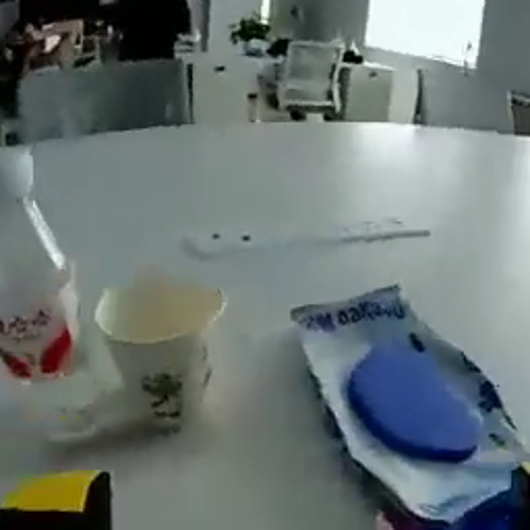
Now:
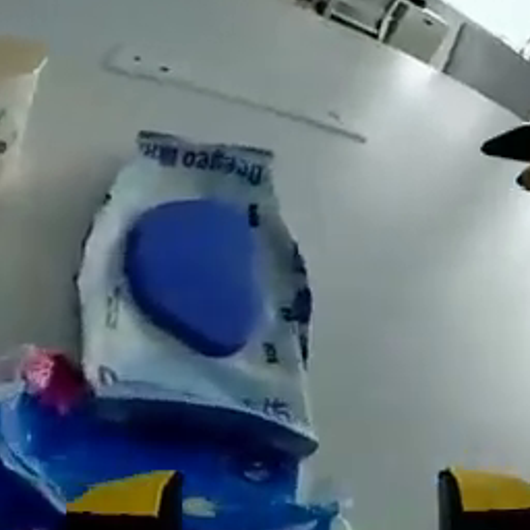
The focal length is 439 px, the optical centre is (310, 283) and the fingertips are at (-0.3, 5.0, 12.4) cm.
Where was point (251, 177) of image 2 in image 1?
[396, 312]
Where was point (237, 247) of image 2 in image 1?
[423, 373]
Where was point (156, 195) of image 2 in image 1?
[345, 360]
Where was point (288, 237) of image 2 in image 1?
[453, 348]
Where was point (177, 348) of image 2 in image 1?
[443, 467]
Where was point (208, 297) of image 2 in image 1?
[436, 420]
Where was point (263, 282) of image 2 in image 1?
[456, 391]
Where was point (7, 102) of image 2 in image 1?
[204, 339]
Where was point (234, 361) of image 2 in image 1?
[478, 456]
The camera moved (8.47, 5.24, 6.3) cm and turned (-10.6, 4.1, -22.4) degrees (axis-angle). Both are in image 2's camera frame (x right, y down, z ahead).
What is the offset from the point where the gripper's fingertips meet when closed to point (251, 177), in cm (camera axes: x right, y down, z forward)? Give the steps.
Same point in image 1: (396, 312)
Lens distortion: small
With the camera's turn undone = (396, 312) rotated by (10.6, -4.1, 22.4) degrees = (363, 257)
Parallax in x = 363 - 251 = 112 px
Pixels from centre = 363 - 310 = 53 px
Depth = (focal length * move right - pixels from centre * move ahead) / parallax = (439 * 8.47 - 53 * 6.3) / 112 = (3718.33 - 333.9) / 112 = 3384.43 / 112 = 30.2 cm
Right of the camera ≈ -4.2 cm
Down from the camera ≈ -7.5 cm
Offset = (right, down, depth) - fingertips = (-4.2, -7.5, 30.2) - (-0.3, 5.0, 12.4) = (-3.9, -12.5, 17.8) cm
Would the fingertips close on that exact spot? no
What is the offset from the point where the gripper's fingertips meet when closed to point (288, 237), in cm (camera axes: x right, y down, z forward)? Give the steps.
Same point in image 1: (453, 348)
Lens distortion: small
With the camera's turn undone = (453, 348) rotated by (10.6, -4.1, 22.4) degrees = (399, 309)
Parallax in x = 399 - 288 = 111 px
Pixels from centre = 399 - 310 = 89 px
Depth = (focal length * move right - pixels from centre * move ahead) / parallax = (439 * 8.47 - 89 * 6.3) / 111 = (3718.33 - 560.7) / 111 = 3157.63 / 111 = 28.4 cm
Right of the camera = (x - centre x) * depth / focal length = (288 - 310) * 28.4 / 439 = -1.4 cm
Down from the camera = (y - centre y) * depth / focal length = (237 - 283) * 28.4 / 439 = -3.0 cm
Offset = (right, down, depth) - fingertips = (-1.4, -3.0, 28.4) - (-0.3, 5.0, 12.4) = (-1.1, -8.0, 16.0) cm
Would the fingertips close on that exact spot? no
